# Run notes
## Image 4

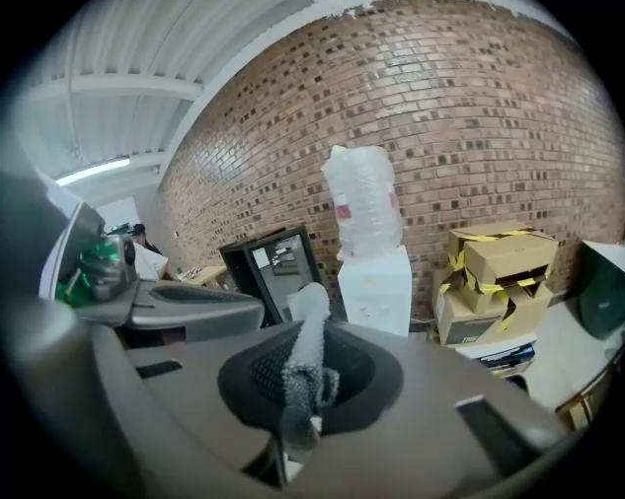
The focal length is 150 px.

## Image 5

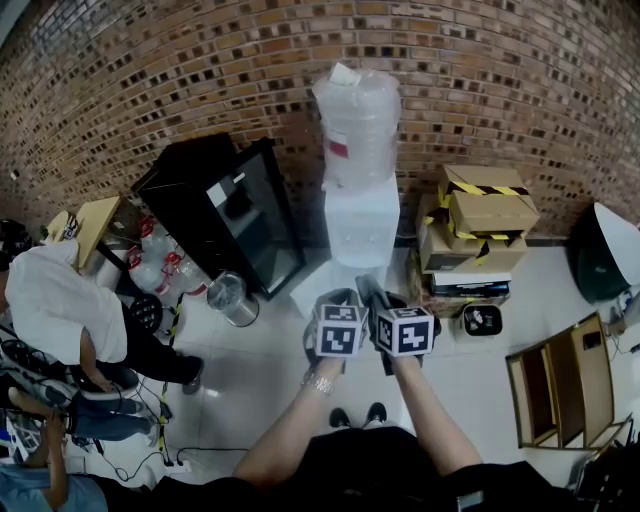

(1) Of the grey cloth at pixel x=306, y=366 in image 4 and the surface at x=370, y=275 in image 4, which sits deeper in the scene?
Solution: It's the surface at x=370, y=275 in image 4.
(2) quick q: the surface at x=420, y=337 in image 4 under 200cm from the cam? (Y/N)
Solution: Y
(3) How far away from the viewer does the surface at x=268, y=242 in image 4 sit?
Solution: The camera is 76.7cm from the surface at x=268, y=242 in image 4.
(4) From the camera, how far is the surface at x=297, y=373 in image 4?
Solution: Estimated at 5.5cm.
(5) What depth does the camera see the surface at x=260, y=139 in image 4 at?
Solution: Around 82.7cm.
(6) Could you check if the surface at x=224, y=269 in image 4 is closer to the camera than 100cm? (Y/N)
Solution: N
